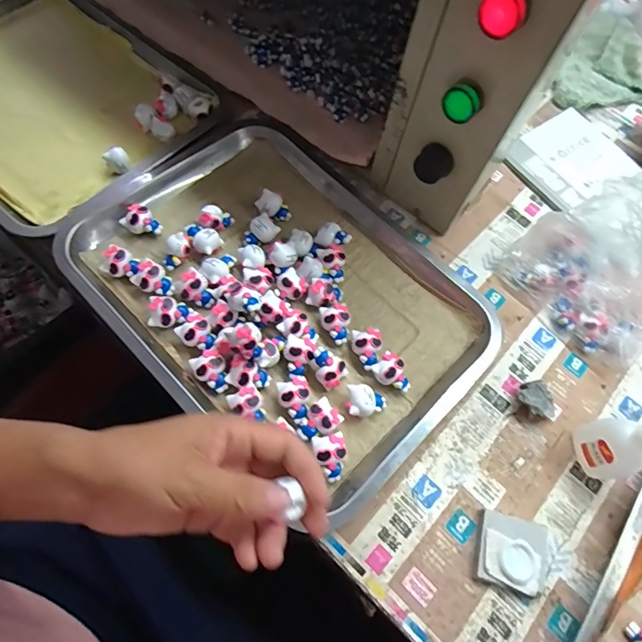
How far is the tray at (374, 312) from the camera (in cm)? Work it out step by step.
Edges: (77, 223), (386, 483)
True span: about 37.2 cm
Span in the image = sqrt((386 - 77)^2 + (483 - 223)^2) = 404 px
Focal length: about 450 px
Depth = focal length * true span / span in the image = 450 * 37.2 / 404 = 41.4 cm
